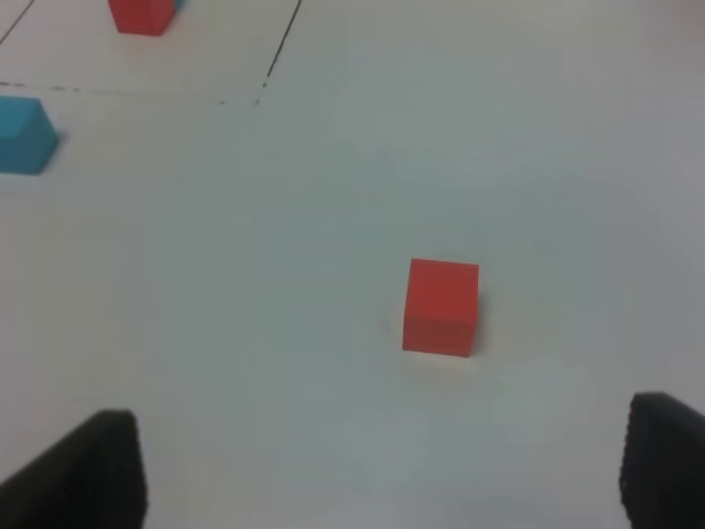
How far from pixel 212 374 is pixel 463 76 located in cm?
33.6

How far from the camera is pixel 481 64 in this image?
0.58 m

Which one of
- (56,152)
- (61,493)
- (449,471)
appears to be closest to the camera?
(61,493)

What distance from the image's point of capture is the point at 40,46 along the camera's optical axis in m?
0.61

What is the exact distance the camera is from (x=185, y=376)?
0.39 m

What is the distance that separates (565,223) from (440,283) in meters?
0.13

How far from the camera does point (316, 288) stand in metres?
0.43

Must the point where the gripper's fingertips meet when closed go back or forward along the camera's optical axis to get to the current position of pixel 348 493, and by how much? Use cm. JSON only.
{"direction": "forward", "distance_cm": 22.7}

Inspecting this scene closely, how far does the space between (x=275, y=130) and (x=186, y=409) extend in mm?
243

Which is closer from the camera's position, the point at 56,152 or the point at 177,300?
the point at 177,300

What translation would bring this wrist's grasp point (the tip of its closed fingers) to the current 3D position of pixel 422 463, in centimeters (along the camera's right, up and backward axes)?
(3.3, -7.5, -23.7)

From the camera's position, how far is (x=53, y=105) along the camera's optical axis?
1.808 feet

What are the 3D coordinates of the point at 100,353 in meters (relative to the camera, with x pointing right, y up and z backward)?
(-0.151, -0.052, -0.401)

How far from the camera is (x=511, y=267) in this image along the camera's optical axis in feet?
1.45

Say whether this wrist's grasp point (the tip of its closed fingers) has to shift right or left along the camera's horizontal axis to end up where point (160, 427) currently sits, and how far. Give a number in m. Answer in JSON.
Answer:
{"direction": "left", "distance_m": 0.109}

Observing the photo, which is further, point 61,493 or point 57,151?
point 57,151

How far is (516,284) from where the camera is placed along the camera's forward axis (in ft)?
1.42

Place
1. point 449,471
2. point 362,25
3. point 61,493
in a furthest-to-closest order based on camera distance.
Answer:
point 362,25
point 449,471
point 61,493

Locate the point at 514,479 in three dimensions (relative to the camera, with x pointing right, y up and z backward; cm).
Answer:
(8.3, -11.2, -35.1)

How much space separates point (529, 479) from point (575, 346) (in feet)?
0.30

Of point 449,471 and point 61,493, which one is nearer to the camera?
point 61,493

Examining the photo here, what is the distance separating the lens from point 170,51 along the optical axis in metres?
0.60

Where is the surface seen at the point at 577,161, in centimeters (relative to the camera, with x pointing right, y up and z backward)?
(16.6, 7.8, -50.4)

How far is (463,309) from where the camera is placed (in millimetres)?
373

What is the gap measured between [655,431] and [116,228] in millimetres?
418

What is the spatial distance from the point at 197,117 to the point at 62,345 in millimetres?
221

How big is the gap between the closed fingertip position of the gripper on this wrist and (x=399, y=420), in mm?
260
